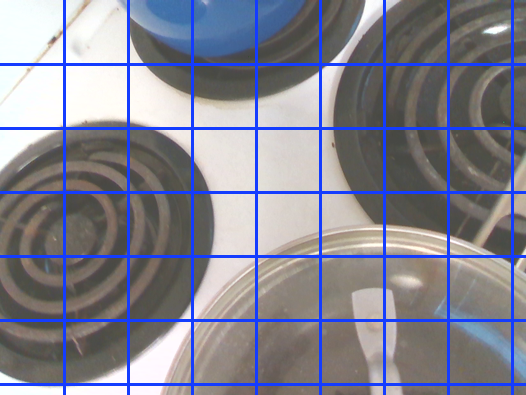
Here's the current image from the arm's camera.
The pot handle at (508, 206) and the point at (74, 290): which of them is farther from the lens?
point at (74, 290)
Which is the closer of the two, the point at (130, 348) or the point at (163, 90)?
point at (130, 348)
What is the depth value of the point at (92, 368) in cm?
30.4
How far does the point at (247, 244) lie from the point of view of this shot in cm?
32.2
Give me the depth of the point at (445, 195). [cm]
29.8
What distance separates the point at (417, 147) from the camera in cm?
31.0
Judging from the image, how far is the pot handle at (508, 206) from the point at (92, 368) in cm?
25.1
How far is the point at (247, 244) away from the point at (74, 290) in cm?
11.5
